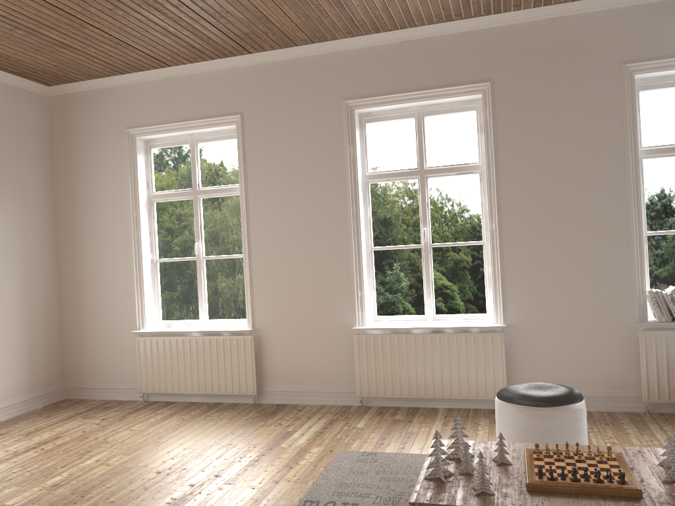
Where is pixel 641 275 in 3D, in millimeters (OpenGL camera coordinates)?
(2273, -170, -4367)

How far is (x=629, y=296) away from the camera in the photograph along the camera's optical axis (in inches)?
172

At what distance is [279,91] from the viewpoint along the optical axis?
514 centimetres

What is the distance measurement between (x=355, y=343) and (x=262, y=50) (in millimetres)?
2642

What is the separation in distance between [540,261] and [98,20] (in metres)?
3.77

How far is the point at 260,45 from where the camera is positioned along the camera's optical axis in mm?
4954

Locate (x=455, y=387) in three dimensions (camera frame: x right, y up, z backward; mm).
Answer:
(941, -1073, -4674)

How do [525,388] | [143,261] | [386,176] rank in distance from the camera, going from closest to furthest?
[525,388] < [386,176] < [143,261]

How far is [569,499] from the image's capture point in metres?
2.28

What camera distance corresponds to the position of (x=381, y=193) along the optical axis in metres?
5.11

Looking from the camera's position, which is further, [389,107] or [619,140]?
[389,107]

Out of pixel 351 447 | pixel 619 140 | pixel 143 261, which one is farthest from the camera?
pixel 143 261

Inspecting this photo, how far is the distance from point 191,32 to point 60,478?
3324 millimetres

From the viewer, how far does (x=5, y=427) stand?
16.0 feet

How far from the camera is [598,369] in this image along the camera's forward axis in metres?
4.44

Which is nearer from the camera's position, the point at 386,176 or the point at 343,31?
the point at 343,31

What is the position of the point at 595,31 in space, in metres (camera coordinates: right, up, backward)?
(1.95, 1.67, -4.41)

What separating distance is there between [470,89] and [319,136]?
51.7 inches

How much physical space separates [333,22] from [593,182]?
234cm

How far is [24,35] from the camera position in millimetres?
4450

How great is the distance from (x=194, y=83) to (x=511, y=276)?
330 cm

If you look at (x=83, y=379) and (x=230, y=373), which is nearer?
(x=230, y=373)

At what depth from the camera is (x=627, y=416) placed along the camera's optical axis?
168 inches
